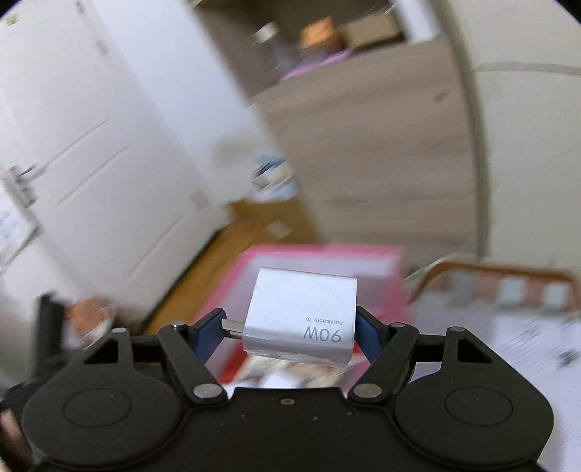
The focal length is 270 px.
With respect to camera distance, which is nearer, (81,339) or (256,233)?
(81,339)

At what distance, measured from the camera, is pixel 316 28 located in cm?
50.5

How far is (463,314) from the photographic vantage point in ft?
1.793

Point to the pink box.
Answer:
(254, 261)

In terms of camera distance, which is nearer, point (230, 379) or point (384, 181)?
point (230, 379)

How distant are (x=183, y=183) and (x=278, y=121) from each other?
98.8 cm

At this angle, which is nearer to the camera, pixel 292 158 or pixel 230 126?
pixel 292 158

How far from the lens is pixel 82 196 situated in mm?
963

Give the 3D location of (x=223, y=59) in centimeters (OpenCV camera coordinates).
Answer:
(-15.6, -46.5, 52.9)

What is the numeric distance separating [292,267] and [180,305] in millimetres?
1047

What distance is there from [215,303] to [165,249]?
115.4cm

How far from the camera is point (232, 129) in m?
1.178

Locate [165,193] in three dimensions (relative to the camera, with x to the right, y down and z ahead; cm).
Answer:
(-64.7, -30.2, 132.2)

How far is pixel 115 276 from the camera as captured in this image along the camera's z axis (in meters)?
1.126

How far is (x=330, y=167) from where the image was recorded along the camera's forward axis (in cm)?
61.7

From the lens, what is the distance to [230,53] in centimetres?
53.0

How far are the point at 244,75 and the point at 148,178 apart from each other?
2.968 feet

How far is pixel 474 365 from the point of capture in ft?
0.192
